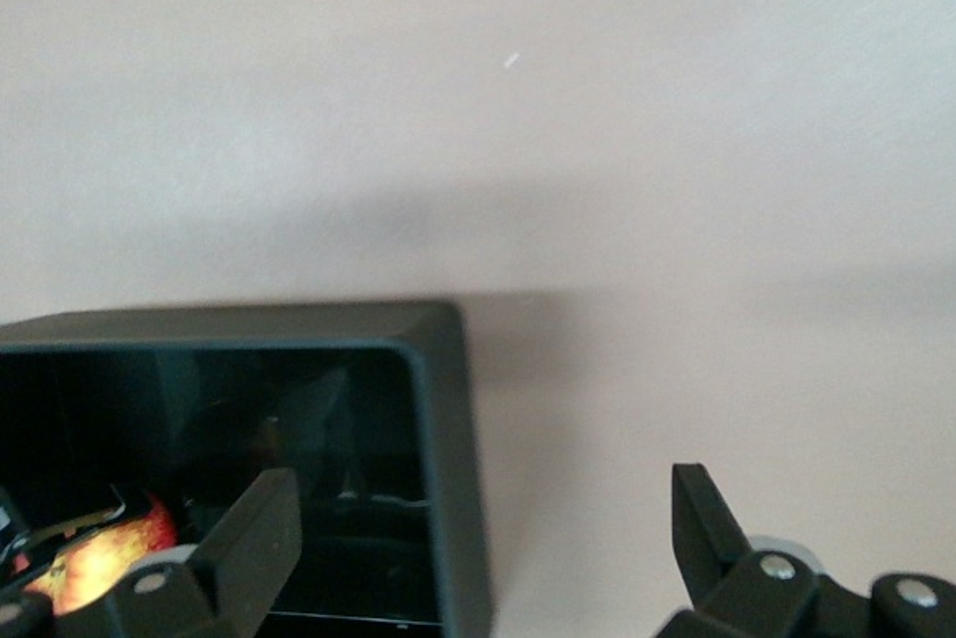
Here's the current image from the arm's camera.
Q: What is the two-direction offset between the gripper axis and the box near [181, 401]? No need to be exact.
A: left 21cm; down 7cm
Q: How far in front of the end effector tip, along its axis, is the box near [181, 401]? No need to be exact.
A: 24cm
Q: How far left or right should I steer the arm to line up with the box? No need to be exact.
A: left 21cm
